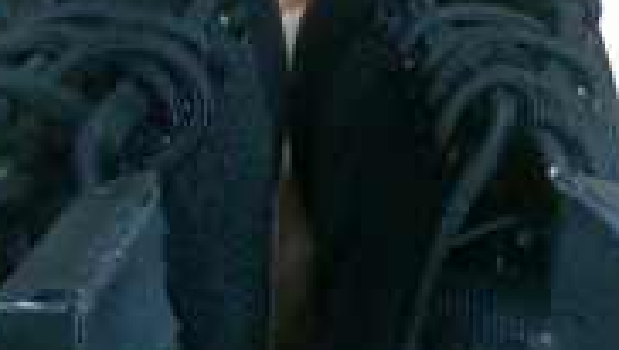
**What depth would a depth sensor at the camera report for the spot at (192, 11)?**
approximately 179 mm

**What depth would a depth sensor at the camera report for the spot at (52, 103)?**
approximately 113 mm

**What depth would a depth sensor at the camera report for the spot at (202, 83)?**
approximately 152 mm

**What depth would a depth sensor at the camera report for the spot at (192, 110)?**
approximately 147 mm

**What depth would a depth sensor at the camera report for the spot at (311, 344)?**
approximately 213 mm

